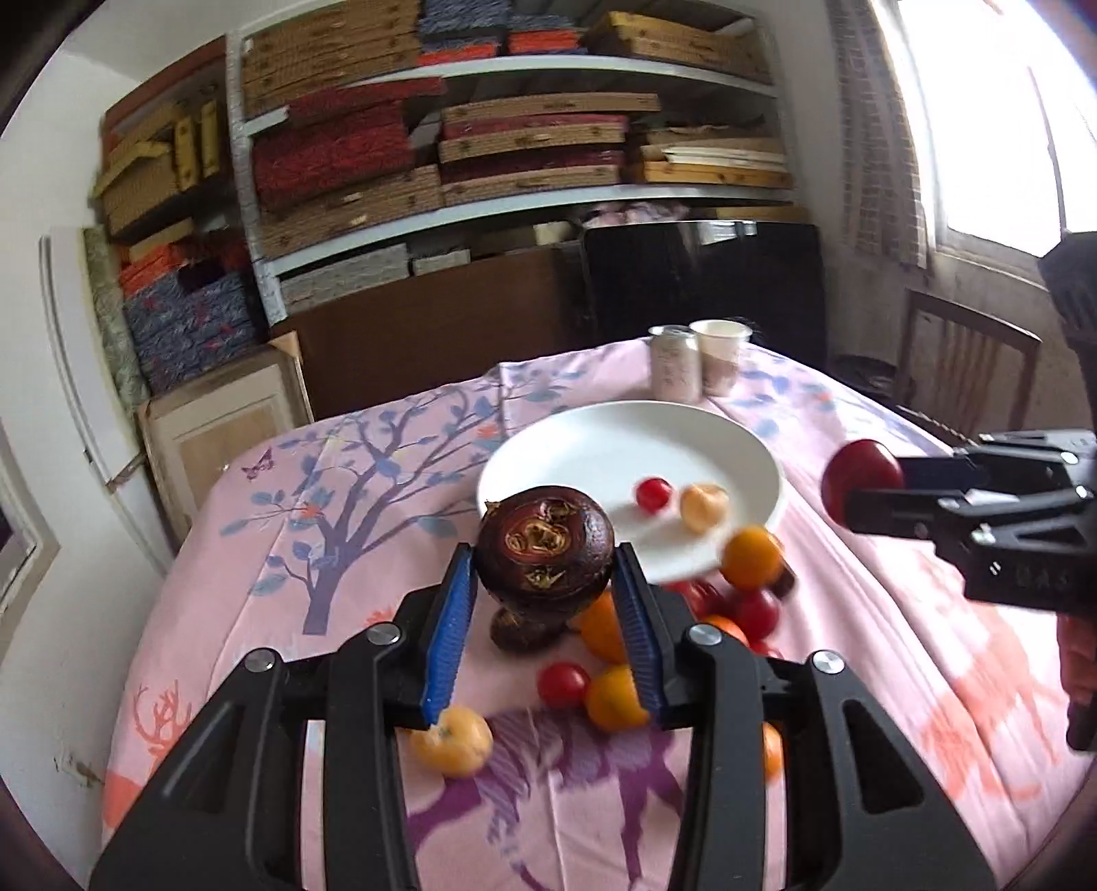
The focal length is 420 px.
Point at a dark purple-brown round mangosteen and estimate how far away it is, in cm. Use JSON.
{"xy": [546, 549], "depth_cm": 10.4}
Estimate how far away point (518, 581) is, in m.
0.100
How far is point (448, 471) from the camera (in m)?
0.448
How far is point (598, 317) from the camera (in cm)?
115.0
